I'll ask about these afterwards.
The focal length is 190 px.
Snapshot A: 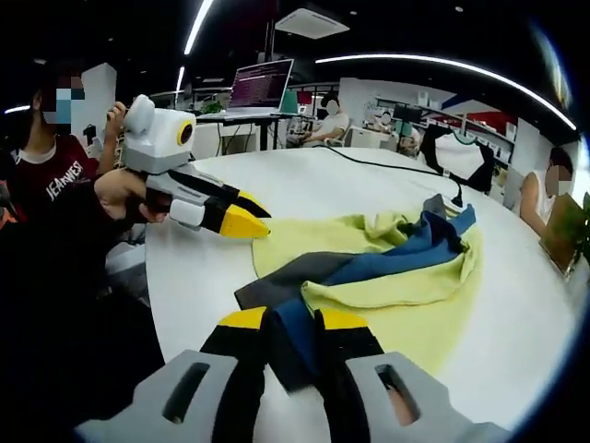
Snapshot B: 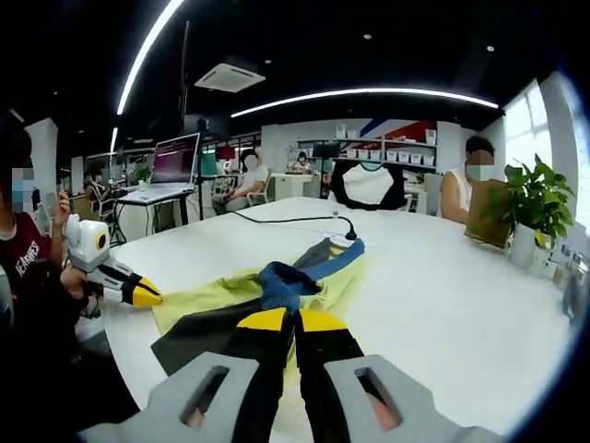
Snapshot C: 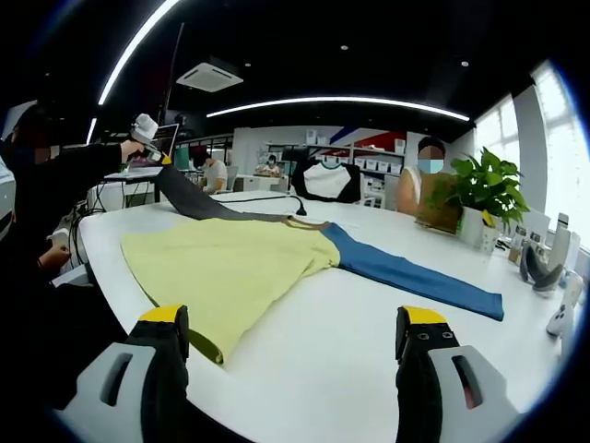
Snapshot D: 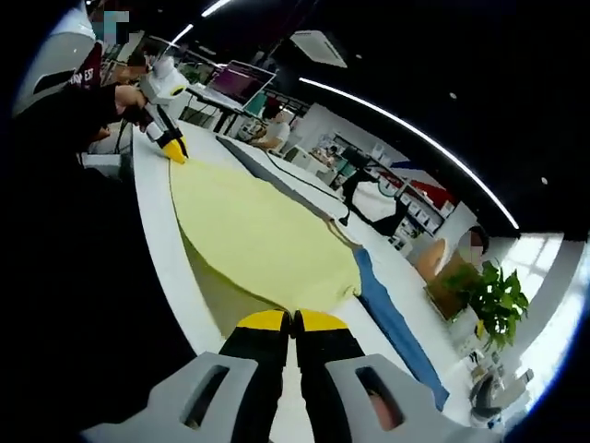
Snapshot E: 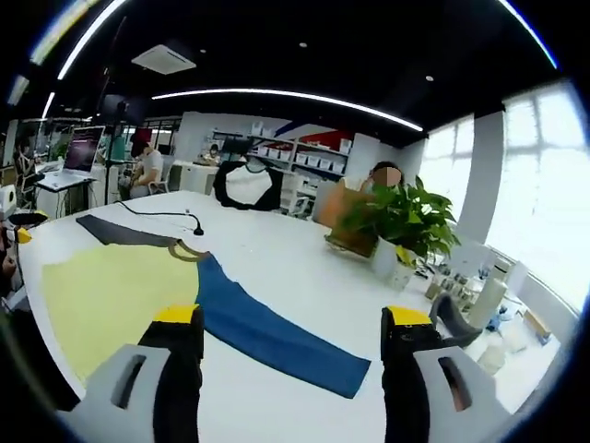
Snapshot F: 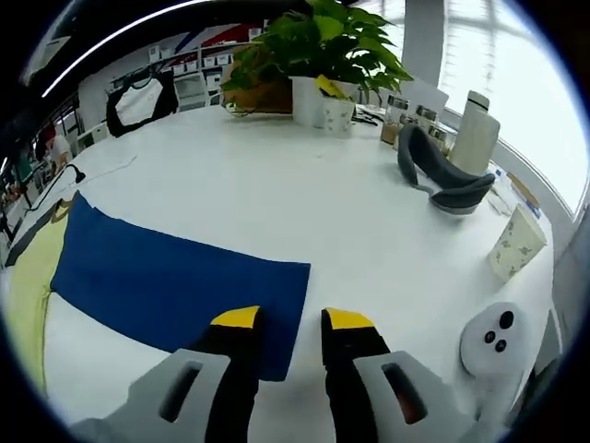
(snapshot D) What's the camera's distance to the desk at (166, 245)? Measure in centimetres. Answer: around 15.9 cm
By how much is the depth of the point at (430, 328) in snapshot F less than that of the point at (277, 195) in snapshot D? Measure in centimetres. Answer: 36.2 cm
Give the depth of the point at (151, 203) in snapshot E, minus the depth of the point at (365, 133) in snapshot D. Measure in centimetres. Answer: -441.4 cm
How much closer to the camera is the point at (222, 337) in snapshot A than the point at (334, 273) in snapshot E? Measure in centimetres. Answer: 49.7 cm
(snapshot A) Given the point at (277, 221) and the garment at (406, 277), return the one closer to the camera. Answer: the garment at (406, 277)
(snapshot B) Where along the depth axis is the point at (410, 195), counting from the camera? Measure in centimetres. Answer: around 234.6 cm
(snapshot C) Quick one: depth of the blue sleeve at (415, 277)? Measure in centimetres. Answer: around 26.1 cm
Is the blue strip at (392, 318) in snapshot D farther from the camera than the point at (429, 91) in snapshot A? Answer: no
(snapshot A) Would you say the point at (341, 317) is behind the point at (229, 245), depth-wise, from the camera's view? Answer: no
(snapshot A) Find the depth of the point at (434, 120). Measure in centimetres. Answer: around 345.1 cm
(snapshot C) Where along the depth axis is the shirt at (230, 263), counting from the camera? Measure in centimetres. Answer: around 27.3 cm
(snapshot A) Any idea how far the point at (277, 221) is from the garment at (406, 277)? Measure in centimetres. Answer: around 15.4 cm
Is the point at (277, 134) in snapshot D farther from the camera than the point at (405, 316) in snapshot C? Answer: yes
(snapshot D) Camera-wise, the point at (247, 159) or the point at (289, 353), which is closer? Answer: the point at (289, 353)
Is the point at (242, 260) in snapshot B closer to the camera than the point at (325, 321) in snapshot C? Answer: no
